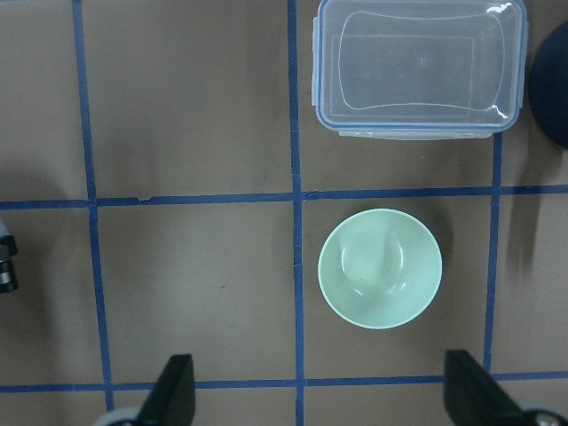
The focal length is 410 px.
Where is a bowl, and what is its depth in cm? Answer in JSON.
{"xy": [379, 265], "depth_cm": 50.0}
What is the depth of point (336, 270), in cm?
49.1
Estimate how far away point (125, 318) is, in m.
0.515
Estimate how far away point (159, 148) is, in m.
0.487
